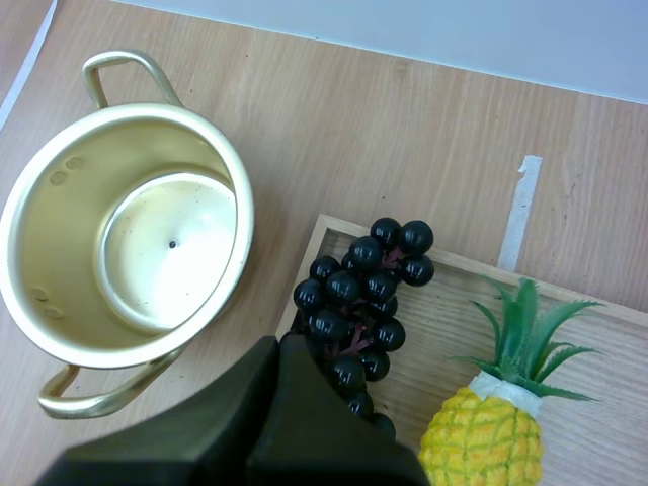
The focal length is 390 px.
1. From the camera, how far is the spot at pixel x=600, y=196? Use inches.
It's roughly 10.5 in from the lens.
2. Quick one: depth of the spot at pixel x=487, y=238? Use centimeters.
It's 27.1 cm away.
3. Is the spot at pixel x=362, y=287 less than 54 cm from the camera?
yes
